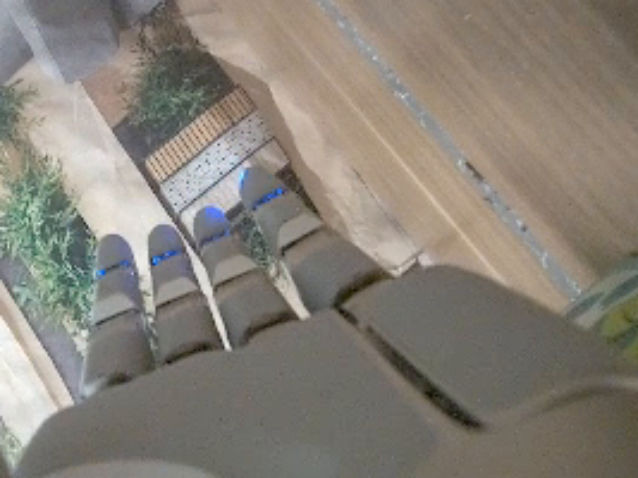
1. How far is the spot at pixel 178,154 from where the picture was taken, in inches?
20.0in
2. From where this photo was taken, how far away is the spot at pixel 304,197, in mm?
535mm
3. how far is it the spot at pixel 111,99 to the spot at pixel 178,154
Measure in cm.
8.4cm
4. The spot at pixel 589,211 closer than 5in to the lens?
No
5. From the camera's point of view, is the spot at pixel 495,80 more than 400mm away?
No
